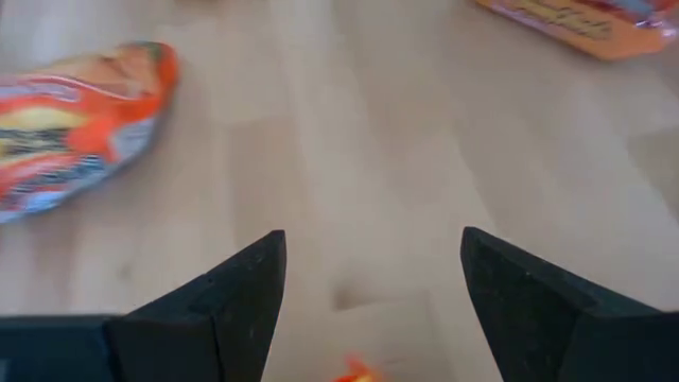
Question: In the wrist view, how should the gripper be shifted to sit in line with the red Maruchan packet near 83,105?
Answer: 156 mm left, 33 mm up

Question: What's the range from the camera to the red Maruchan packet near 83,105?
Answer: 194 mm

